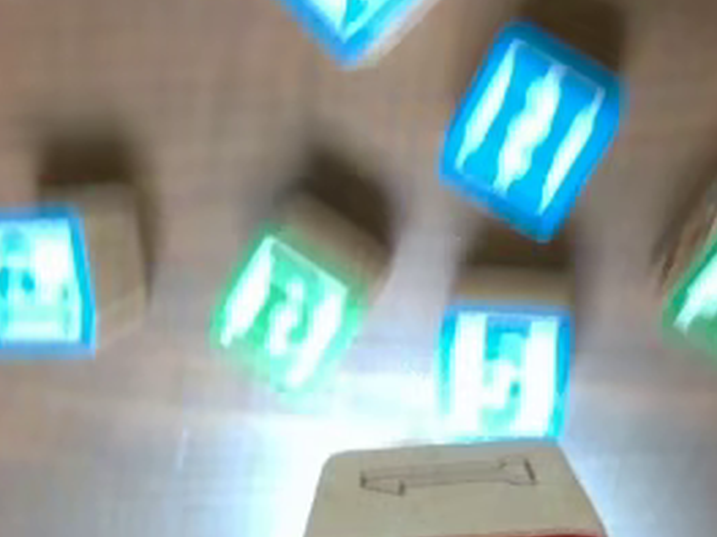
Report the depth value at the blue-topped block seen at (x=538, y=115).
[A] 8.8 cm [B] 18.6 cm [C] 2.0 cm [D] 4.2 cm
B

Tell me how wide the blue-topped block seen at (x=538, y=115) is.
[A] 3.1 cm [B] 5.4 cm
A

